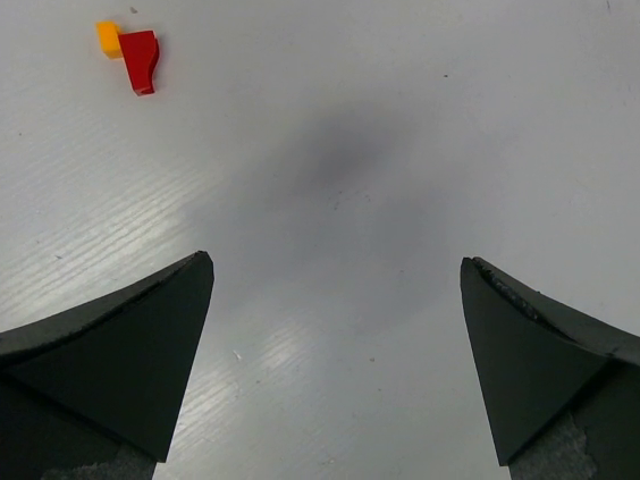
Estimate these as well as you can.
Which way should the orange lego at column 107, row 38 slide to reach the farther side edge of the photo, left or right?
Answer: right
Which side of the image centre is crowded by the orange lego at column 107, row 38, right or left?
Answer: left
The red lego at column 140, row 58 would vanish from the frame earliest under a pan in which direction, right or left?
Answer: right
